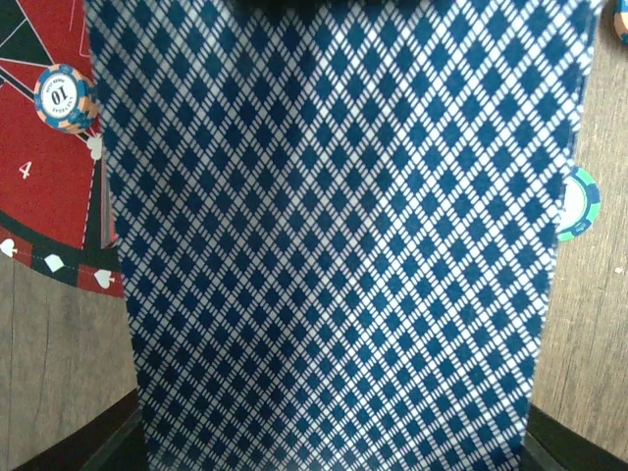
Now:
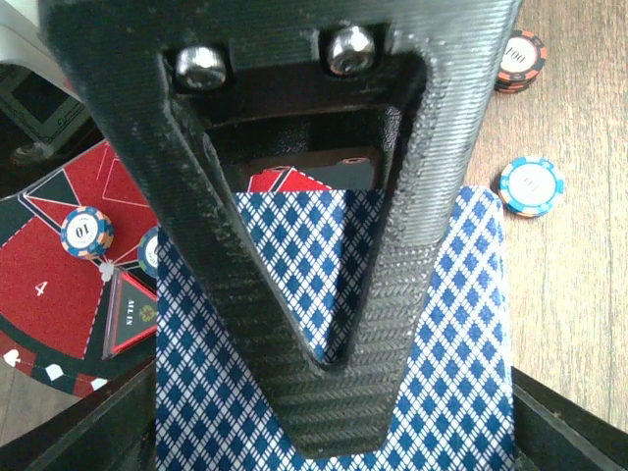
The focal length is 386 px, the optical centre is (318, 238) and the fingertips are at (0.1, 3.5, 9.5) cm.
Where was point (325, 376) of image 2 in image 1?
out of view
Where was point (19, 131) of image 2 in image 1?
out of view
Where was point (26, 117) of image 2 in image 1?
out of view
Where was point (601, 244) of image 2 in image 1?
out of view
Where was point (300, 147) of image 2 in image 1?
out of view
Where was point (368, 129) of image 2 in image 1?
out of view
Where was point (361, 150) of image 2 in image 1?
out of view
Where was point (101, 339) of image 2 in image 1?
[98, 226]
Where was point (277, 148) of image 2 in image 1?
out of view
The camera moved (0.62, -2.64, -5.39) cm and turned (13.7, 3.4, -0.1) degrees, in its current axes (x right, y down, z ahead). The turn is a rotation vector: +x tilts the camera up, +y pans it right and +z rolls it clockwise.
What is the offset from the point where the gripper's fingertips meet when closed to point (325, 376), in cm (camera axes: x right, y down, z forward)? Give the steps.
Same point in image 1: out of view, so can't triangulate
Depth ~ 5.9 cm
Right of the camera = (x - centre x) * depth / focal length = (325 - 318) * 5.9 / 386 = 0.1 cm
Down from the camera = (y - centre y) * depth / focal length = (376 - 238) * 5.9 / 386 = 2.1 cm
Offset = (right, down, depth) - fingertips = (0.1, 2.1, 5.9) - (0.1, 3.5, 9.5) = (0.0, -1.4, -3.6) cm
Would the fingertips close on that exact spot? no
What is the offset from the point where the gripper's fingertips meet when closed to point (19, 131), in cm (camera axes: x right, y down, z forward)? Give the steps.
Same point in image 1: out of view, so can't triangulate
Depth ~ 9.3 cm
Right of the camera = (x - centre x) * depth / focal length = (19 - 318) * 9.3 / 386 = -7.2 cm
Down from the camera = (y - centre y) * depth / focal length = (131 - 238) * 9.3 / 386 = -2.6 cm
Offset = (right, down, depth) - fingertips = (-7.2, -2.6, 9.3) - (0.1, 3.5, 9.5) = (-7.3, -6.1, -0.2) cm
Would the fingertips close on that exact spot? no
